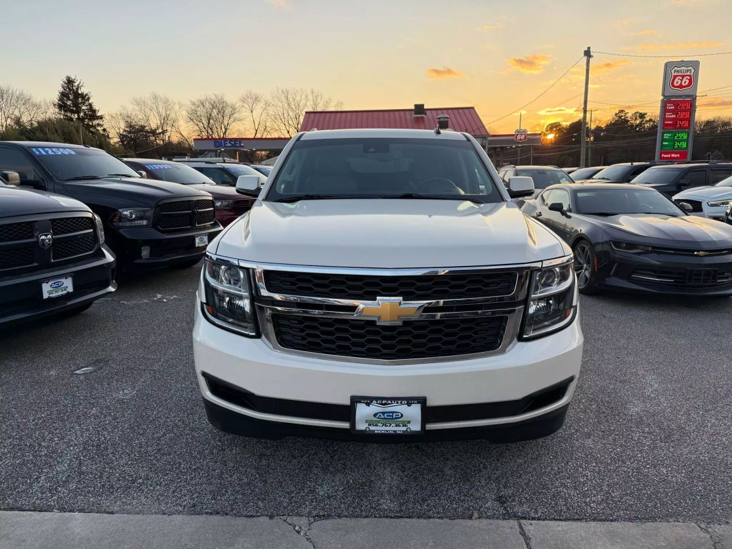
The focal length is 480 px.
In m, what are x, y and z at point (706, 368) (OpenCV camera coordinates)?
(2.72, 0.75, 3.82)

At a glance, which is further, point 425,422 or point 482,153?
point 482,153

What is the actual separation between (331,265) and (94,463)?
173 centimetres

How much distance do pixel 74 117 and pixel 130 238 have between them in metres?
78.9

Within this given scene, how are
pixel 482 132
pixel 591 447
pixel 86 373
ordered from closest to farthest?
pixel 591 447, pixel 86 373, pixel 482 132

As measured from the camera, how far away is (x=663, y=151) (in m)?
23.5

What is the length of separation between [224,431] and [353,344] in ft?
2.52

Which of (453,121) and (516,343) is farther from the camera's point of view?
(453,121)

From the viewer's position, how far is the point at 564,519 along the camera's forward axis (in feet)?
7.00

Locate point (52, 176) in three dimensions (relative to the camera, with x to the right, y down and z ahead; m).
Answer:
(-3.95, -1.24, 6.01)

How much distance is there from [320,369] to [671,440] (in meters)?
2.17

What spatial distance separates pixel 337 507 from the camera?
2.22 meters

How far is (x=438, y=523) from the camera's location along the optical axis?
2113 millimetres

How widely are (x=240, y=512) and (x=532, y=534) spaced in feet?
4.22

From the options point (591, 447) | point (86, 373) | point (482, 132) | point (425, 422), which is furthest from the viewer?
point (482, 132)

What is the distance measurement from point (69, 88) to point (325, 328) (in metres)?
84.7

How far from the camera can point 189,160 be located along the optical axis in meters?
16.0

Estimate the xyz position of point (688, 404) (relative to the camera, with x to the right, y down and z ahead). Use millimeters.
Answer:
(2166, 871, 3205)

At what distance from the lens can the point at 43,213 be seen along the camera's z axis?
3.86m

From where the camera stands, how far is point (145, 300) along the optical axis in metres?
5.65

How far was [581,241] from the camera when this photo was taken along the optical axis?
20.9 ft

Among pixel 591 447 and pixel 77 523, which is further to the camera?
pixel 591 447

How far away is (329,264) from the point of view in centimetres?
202
